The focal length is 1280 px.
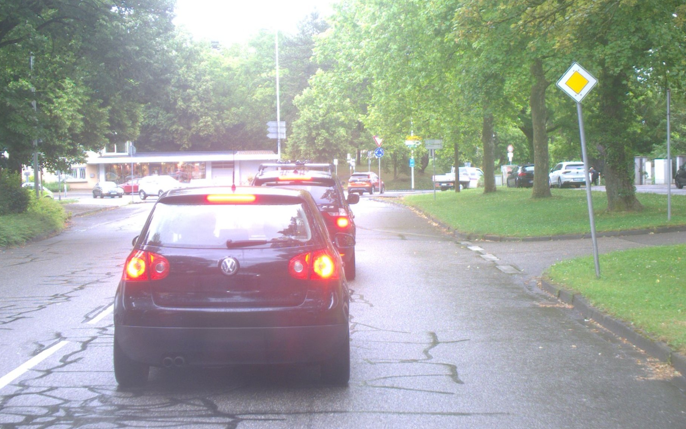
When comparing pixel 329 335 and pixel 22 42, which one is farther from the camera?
pixel 22 42

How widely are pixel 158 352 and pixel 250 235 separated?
1.03 m

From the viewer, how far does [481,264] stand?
899 inches

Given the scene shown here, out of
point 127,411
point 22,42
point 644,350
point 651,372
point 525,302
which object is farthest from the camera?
point 22,42

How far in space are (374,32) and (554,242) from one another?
2340cm

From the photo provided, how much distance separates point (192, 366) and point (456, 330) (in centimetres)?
503

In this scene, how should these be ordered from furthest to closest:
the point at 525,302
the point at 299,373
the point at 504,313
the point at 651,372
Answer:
the point at 525,302
the point at 504,313
the point at 651,372
the point at 299,373

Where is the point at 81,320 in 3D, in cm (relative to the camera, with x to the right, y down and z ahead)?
(-284, 114, 1390)

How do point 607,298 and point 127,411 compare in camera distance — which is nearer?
point 127,411

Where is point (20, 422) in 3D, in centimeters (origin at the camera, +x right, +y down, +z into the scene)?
(-206, 131, 815)

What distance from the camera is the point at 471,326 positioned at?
1385 centimetres

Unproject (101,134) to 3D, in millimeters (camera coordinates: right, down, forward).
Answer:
(-12506, -4105, 66120)

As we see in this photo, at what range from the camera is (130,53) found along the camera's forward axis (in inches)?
1383

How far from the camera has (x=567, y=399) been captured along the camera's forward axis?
30.4 ft

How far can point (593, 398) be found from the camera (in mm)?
9559

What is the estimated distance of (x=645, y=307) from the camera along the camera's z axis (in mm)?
14039

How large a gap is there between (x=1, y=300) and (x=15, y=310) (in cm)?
113

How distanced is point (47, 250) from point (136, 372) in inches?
793

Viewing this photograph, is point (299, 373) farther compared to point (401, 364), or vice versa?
point (401, 364)

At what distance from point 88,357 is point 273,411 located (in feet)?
9.91

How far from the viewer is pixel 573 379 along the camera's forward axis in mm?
10160

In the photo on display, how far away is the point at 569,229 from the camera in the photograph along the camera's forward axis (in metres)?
29.7

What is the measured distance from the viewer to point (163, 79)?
36.5m
